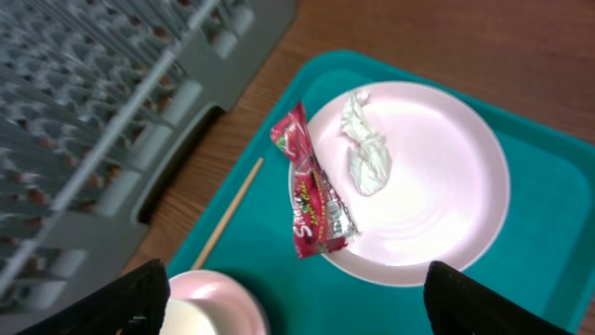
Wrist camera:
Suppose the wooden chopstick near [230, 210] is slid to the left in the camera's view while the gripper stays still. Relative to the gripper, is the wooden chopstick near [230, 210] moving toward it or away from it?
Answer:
Away from it
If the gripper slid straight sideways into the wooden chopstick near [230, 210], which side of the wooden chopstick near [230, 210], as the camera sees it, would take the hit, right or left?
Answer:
Right
